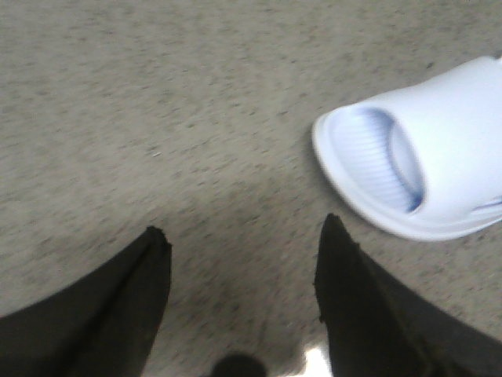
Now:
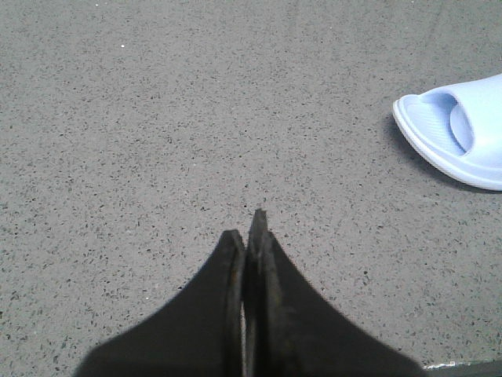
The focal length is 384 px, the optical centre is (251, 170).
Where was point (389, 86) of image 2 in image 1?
[305, 74]
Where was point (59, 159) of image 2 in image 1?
out of view
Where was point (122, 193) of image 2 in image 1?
out of view
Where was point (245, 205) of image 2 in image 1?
hidden
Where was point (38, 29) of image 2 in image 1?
out of view
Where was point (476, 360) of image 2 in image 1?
out of view
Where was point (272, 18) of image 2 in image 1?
out of view
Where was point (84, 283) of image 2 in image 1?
out of view
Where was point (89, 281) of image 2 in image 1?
out of view
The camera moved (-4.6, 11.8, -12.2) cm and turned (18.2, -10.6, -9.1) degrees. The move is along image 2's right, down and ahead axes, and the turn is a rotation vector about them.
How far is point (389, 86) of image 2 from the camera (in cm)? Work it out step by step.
Match in image 1: (305, 74)
Lens distortion: small
Without the rotation = (305, 74) rotated by (-18.2, 10.6, 9.1) degrees = (384, 212)
Parallax in y = 212 - 86 = 126 px
Pixels from centre = 212 - 170 = 42 px
Depth = (focal length × move down - pixels from centre × move ahead) / parallax = (384 × 11.8 - 42 × (-12.2)) / 126 = (4531.2 - (-512.4)) / 126 = 5043.6 / 126 = 40.0 cm
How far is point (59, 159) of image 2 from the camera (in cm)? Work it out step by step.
Match in image 1: out of view, so can't triangulate
Depth by eye ≈ 33.2 cm
